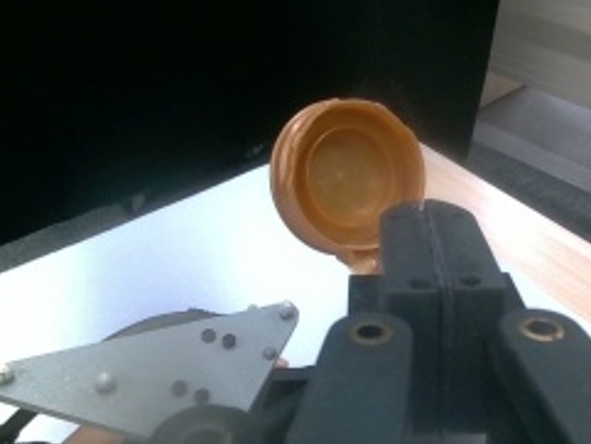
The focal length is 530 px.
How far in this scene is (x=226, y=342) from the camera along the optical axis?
17.5 cm

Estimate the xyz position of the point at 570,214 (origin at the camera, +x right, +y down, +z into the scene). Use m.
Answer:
(0.801, -0.021, 1.457)

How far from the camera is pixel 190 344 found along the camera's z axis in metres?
0.17

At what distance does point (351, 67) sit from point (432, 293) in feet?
3.72

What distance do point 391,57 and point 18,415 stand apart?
3.635 ft

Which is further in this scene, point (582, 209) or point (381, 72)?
point (582, 209)

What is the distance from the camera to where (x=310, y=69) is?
111.4cm

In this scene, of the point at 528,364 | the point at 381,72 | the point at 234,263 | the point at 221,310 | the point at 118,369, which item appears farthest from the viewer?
the point at 381,72

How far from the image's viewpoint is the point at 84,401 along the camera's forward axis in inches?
6.18

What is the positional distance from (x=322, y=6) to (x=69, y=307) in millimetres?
799

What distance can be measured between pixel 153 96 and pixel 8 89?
21.9 centimetres

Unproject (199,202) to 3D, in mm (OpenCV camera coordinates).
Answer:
(-92, -20, 546)

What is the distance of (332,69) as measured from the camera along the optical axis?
113.8 cm

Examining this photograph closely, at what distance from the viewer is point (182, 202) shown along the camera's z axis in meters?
0.55

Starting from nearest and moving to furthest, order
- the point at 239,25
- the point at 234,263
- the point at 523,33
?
the point at 234,263 < the point at 239,25 < the point at 523,33

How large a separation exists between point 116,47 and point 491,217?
2.290ft

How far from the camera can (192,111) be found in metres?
1.05

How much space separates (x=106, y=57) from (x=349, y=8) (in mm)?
471

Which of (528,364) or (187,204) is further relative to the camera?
(187,204)

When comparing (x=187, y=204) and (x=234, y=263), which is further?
(x=187, y=204)

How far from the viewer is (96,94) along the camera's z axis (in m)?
0.95

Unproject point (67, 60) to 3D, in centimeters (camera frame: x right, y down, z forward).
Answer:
(-35.7, -25.7, 89.9)

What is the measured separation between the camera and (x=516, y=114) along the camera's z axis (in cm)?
189.6
